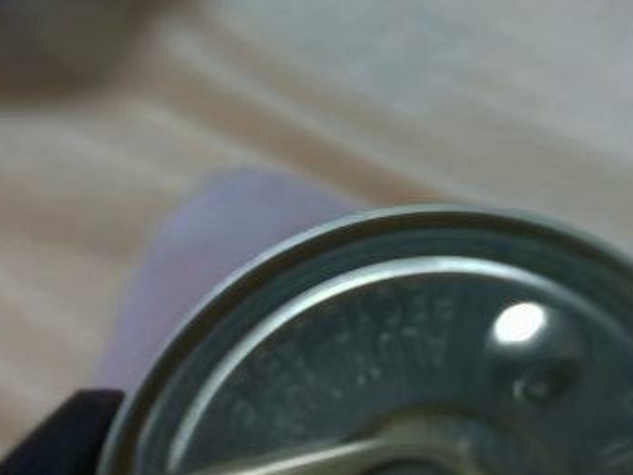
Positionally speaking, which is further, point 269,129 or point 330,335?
point 269,129

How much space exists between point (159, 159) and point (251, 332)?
187 mm

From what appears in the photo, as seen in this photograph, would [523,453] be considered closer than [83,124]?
Yes

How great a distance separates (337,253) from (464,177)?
0.18 meters

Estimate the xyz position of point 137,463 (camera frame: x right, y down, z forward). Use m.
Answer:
(-0.016, 0.020, 0.103)

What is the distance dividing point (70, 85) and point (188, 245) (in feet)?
0.16

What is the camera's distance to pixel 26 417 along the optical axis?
0.958 feet

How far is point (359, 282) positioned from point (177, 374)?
0.061 feet

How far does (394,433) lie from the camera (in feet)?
0.33

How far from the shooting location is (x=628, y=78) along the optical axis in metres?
0.28

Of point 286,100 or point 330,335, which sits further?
point 286,100

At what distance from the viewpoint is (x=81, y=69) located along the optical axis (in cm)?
28.6

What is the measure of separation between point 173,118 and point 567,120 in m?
0.10

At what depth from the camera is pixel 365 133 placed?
0.28 m

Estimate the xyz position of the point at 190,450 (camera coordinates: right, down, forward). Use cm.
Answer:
(-1.1, 1.9, 10.2)

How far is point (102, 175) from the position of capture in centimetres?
28.7

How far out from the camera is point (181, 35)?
11.18 inches

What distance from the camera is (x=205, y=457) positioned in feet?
0.34

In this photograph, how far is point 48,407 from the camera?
0.29 meters

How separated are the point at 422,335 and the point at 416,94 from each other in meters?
0.19

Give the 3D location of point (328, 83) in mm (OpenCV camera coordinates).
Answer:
(3, -39, 284)
